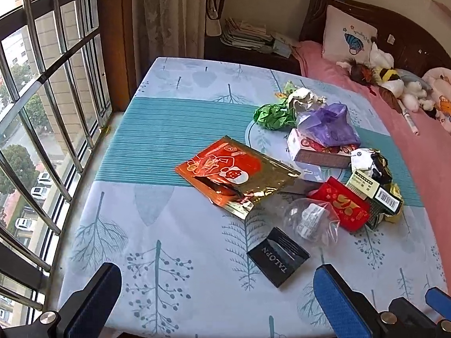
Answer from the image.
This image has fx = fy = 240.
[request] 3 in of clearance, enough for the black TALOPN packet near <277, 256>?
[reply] Yep
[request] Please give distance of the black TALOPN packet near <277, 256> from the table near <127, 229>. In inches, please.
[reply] 6.6 in
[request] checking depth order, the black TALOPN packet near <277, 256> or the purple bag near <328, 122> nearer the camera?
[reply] The black TALOPN packet
